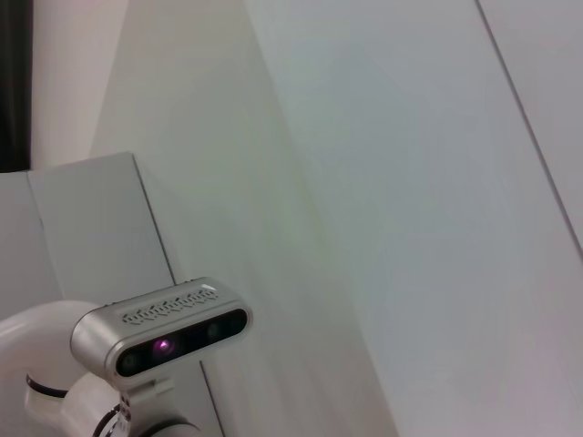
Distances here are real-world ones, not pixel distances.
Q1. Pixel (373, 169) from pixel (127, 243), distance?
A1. 1.466 meters

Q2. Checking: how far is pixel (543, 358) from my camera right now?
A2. 0.548 meters

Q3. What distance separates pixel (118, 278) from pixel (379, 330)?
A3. 1.383 meters

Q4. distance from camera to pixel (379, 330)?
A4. 0.774 meters

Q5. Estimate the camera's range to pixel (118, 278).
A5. 1.941 meters

